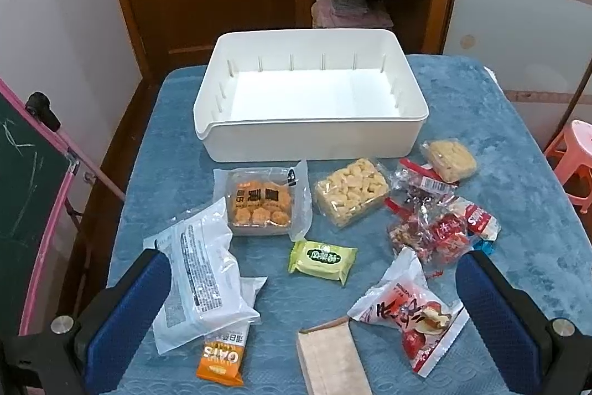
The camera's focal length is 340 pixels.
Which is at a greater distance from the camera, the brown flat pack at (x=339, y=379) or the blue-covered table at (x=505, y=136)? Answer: The blue-covered table.
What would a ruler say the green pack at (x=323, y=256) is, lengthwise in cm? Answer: 7.2 centimetres.
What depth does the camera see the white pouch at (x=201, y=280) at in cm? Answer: 32.5 centimetres.
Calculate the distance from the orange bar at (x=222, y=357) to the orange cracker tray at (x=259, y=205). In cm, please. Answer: 18.4 centimetres.
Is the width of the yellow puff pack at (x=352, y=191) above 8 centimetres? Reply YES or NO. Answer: NO.
